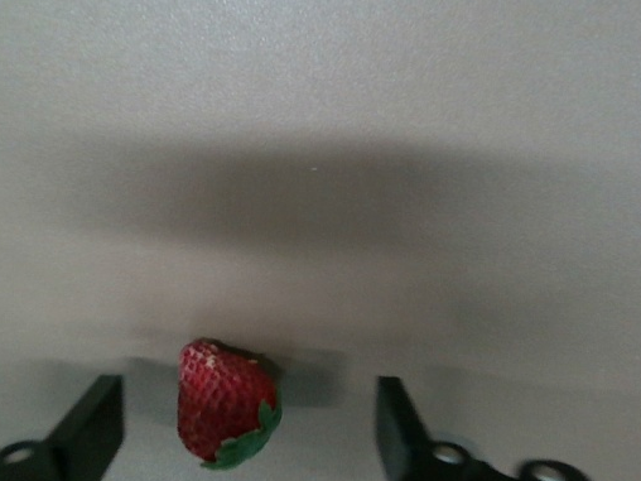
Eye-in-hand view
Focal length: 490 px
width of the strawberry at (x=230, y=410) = 3 centimetres
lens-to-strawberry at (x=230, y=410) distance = 14 centimetres
